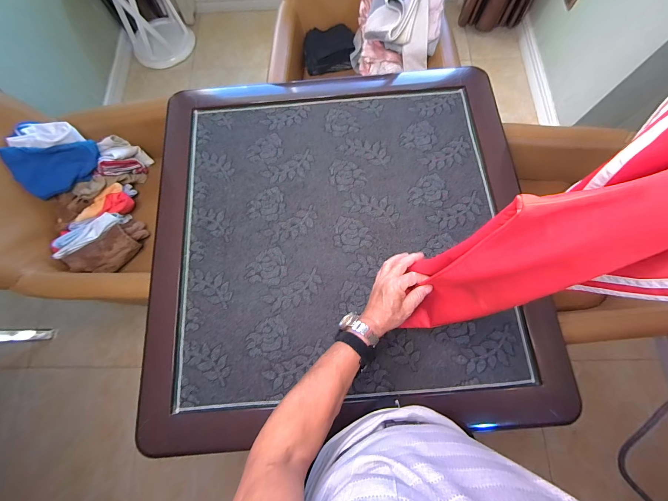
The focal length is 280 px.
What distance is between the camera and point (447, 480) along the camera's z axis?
0.920 feet

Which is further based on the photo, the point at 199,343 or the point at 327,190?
the point at 327,190

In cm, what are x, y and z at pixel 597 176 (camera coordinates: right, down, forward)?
(24.0, -6.7, 25.9)

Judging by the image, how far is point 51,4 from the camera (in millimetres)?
1380

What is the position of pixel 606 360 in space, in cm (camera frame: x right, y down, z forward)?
(123.1, 49.6, 128.6)

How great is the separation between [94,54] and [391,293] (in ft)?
7.089

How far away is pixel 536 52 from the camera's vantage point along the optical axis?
5.532ft

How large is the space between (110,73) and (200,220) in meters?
1.663

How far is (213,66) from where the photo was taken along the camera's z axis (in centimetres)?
196.5

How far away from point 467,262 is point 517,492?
0.752ft

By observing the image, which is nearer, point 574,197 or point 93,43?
point 574,197

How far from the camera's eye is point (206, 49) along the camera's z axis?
6.489ft

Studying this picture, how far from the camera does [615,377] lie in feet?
4.150

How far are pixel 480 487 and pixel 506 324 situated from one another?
0.447 m

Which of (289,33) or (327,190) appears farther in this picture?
(289,33)

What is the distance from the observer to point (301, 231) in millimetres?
727

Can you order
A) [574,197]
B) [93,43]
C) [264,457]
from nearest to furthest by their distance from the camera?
1. [574,197]
2. [264,457]
3. [93,43]

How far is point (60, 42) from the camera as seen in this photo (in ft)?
4.684

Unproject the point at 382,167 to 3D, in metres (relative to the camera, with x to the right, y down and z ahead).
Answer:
(0.131, -0.224, 0.772)

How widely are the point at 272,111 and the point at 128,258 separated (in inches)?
28.38

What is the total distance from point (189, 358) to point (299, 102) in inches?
29.70

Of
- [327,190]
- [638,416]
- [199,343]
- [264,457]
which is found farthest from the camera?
[638,416]

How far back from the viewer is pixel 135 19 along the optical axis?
5.471 feet
